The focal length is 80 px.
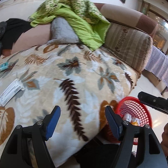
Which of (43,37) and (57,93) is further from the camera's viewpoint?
(43,37)

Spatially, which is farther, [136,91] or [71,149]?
[136,91]

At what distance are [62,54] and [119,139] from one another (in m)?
0.497

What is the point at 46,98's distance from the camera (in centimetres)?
22.8

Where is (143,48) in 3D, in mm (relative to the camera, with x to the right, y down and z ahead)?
(443, -269, 431)

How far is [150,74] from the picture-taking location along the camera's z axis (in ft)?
5.529

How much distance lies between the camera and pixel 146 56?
43.6 centimetres

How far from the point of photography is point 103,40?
66.6cm

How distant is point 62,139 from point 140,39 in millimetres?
744

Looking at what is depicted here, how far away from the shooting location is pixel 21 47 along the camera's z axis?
444 millimetres

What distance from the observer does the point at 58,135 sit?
16.3cm

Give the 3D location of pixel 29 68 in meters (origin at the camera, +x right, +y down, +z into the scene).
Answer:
(-0.253, -0.072, 0.303)

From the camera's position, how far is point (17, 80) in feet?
0.716

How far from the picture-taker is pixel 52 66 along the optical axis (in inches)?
13.62

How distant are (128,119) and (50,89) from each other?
14.05 inches

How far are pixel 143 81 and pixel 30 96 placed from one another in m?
1.819

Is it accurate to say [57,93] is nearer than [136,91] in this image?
Yes
